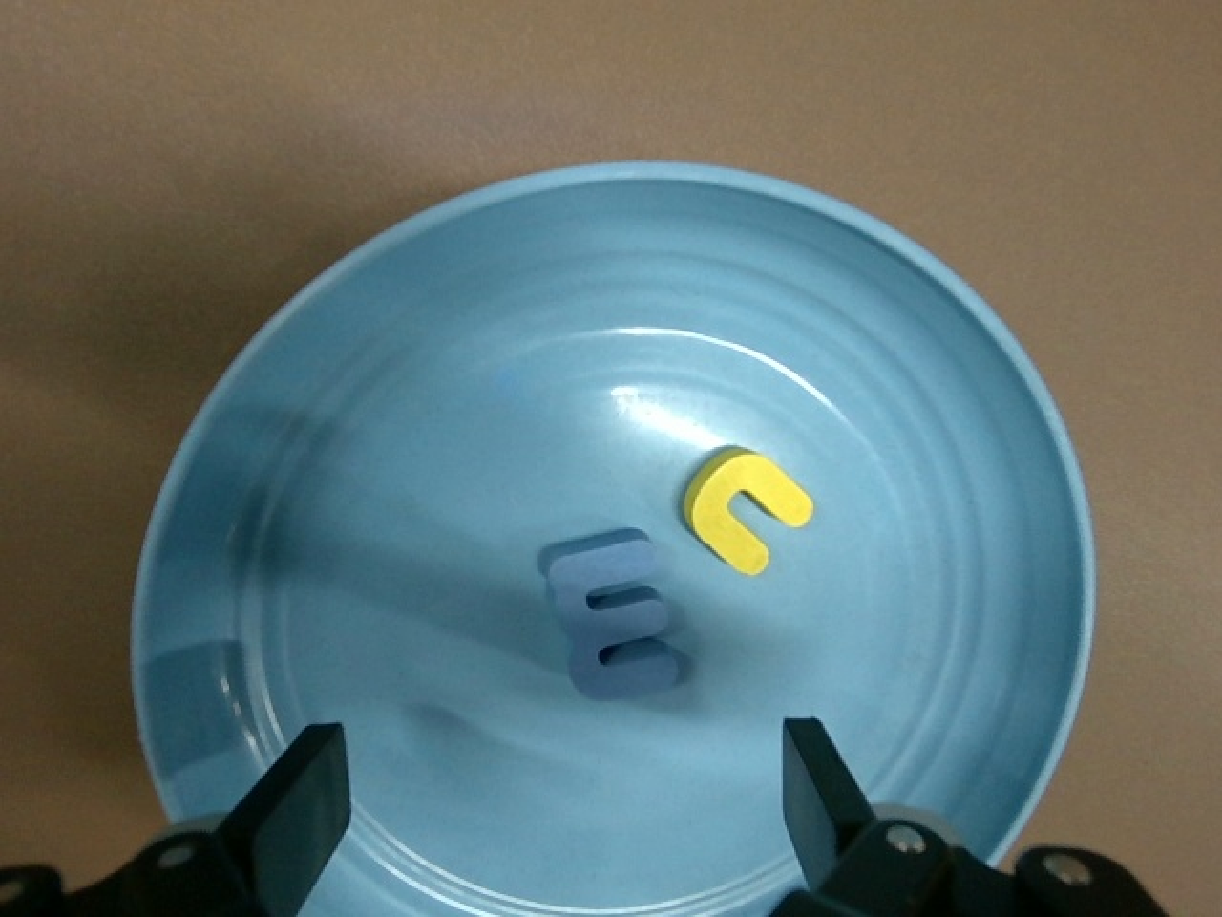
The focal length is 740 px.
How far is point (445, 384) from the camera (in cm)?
15.2
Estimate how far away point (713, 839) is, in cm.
18.4
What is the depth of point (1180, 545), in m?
0.19
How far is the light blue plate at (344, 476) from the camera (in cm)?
14.5
